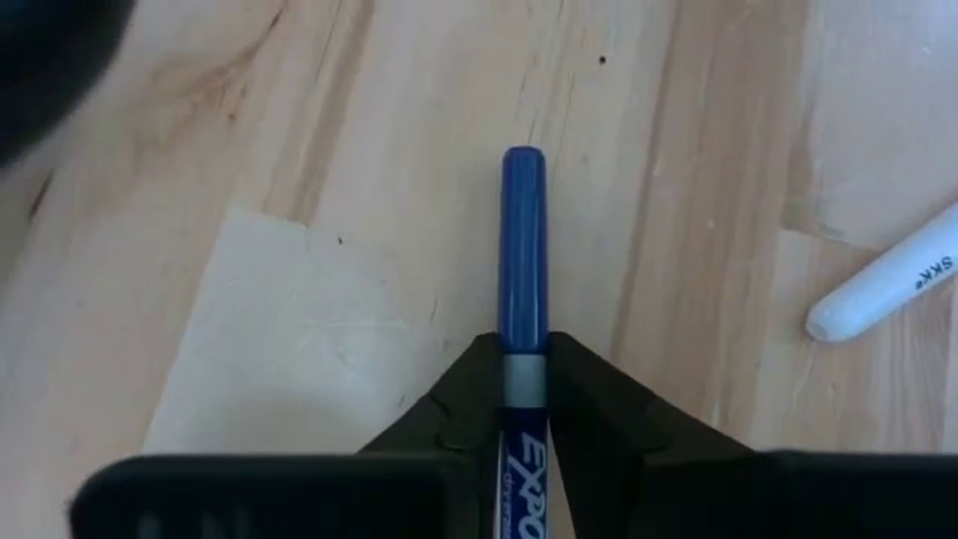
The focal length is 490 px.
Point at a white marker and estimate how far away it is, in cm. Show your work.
Position in the image: (898, 285)
Edge pixels: (876, 259), (906, 302)
Apparent span = √((906 − 876)² + (302 − 259)²) = 52 px
True span ≈ 1.1 cm
Depth = focal length × true span / apparent span = 490 × 1.1 / 52 = 10.4 cm
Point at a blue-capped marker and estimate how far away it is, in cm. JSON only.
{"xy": [523, 255], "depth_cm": 10.1}
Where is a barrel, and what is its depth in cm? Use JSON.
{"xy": [523, 379], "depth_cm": 9.6}
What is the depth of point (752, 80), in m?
0.118
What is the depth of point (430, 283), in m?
0.109
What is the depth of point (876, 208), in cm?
11.3
